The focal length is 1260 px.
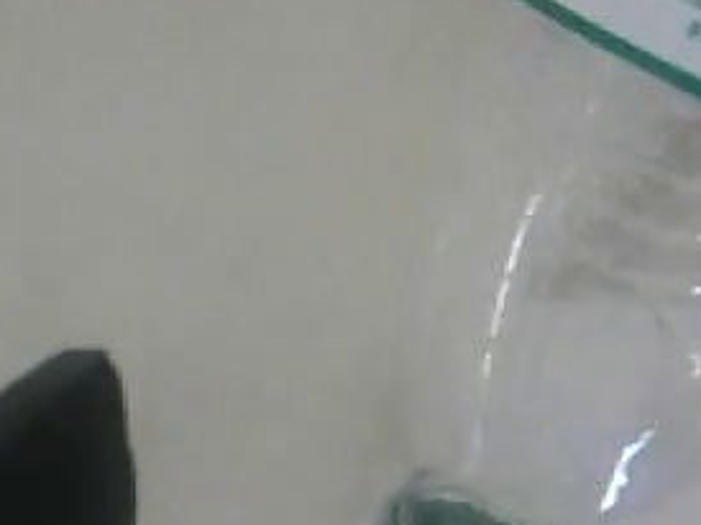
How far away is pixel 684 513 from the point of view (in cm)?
23.0

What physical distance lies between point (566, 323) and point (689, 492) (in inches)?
1.55

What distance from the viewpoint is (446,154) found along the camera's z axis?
0.721 feet

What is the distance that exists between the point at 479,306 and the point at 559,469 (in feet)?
0.11

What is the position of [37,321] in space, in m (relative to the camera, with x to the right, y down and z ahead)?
(-0.056, 0.010, 0.239)

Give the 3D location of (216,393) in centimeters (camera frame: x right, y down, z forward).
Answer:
(-2.4, 2.4, 23.7)

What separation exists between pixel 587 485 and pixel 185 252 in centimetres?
8.5

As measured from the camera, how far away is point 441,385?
0.756 ft

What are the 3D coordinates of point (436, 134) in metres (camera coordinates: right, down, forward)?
(0.015, -0.022, 0.219)

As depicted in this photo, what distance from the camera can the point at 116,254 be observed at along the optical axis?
233mm

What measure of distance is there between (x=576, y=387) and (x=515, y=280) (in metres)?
0.02

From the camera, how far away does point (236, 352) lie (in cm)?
23.5

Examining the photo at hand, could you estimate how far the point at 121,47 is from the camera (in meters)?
0.22

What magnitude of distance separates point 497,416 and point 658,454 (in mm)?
30

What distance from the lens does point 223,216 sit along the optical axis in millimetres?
228

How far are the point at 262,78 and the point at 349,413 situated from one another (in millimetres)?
63

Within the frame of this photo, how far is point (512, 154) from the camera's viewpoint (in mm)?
218

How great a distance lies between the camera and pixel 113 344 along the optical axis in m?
0.24
